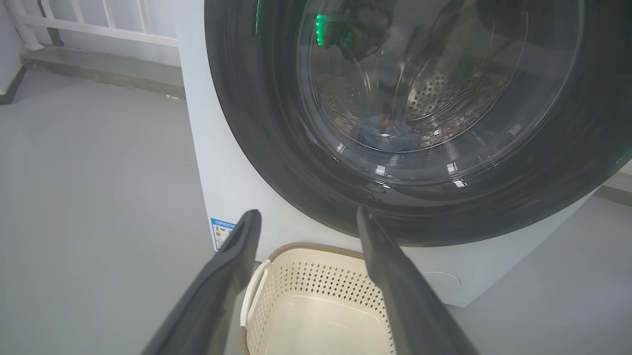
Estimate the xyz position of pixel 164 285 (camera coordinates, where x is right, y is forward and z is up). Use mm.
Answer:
(-305, 475, -228)

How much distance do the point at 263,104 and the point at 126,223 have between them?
1.746ft

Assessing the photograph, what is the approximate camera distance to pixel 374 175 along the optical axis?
353 millimetres

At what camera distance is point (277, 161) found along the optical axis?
326mm

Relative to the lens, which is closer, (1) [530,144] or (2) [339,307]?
(1) [530,144]

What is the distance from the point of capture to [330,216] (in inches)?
14.12

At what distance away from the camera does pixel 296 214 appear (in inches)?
16.53

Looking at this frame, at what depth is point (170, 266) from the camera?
0.51 m

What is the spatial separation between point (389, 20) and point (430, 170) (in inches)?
7.94

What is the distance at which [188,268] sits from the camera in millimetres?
506

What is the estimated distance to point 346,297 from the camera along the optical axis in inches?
19.95

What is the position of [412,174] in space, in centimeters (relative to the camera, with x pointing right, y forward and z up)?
(13.8, 34.9, -0.5)

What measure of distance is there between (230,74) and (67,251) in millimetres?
568

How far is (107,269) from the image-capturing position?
18.92 inches

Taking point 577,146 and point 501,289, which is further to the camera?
point 501,289

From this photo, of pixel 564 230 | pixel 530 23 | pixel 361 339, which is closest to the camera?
pixel 530 23

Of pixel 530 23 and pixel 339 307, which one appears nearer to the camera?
pixel 530 23

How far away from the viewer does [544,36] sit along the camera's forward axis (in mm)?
225

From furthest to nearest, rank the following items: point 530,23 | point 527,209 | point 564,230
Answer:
1. point 564,230
2. point 527,209
3. point 530,23

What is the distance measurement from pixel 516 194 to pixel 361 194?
0.19 m

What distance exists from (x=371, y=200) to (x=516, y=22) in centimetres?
25.4

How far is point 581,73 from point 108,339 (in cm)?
74.2

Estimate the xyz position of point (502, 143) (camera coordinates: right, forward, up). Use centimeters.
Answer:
(23.2, 29.7, 3.6)
